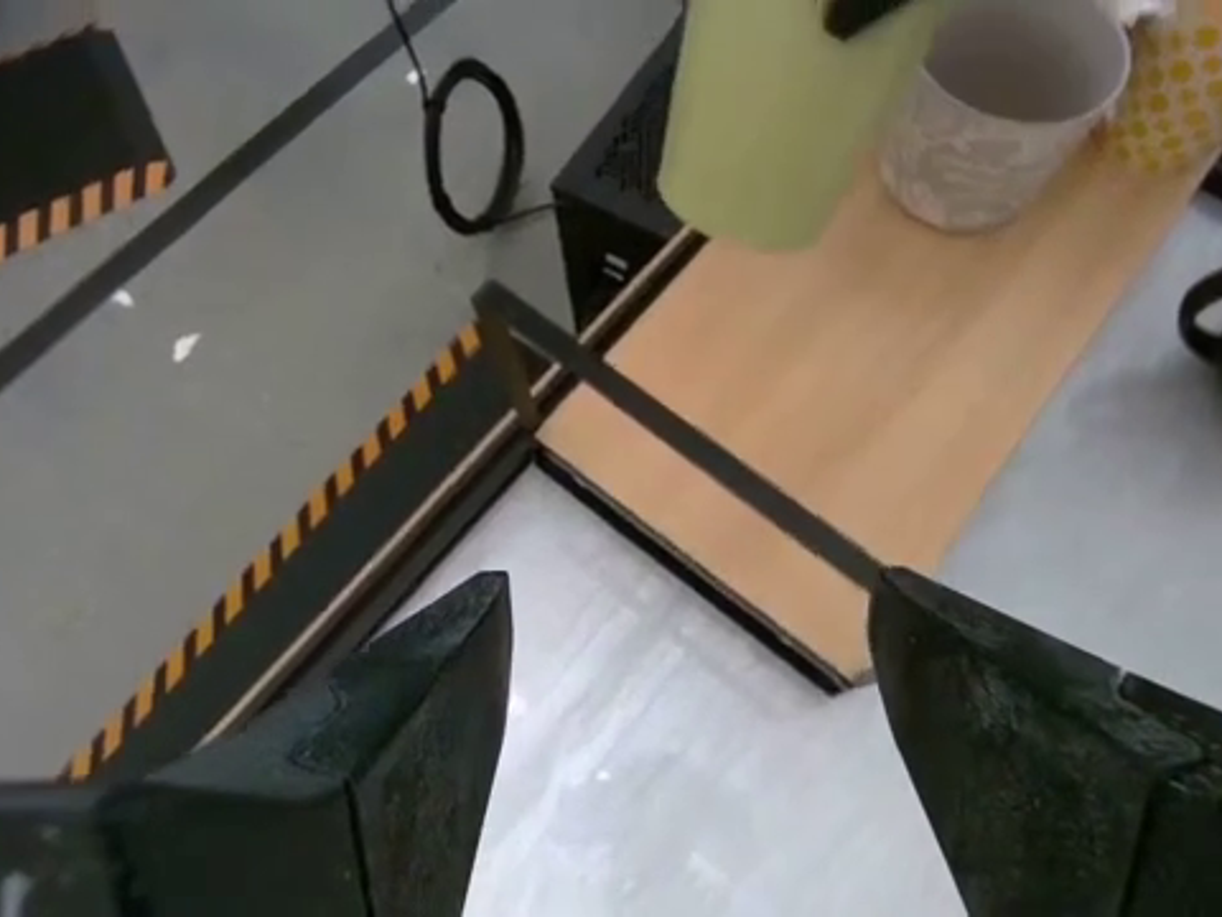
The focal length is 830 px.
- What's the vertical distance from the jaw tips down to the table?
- I'd estimate 327 millimetres.
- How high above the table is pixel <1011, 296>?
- It's 48 millimetres up.
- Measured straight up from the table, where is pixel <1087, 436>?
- It's 0 millimetres up.
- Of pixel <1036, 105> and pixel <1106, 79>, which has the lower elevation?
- Pixel <1036, 105> is lower.
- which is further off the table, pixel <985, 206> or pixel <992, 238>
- It's pixel <985, 206>.
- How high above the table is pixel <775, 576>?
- It's 46 millimetres up.
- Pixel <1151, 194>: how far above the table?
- It's 48 millimetres up.
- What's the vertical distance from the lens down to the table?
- The camera is at 437 millimetres.
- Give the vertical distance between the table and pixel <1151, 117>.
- Its height is 86 millimetres.
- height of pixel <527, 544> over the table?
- It's 0 millimetres up.
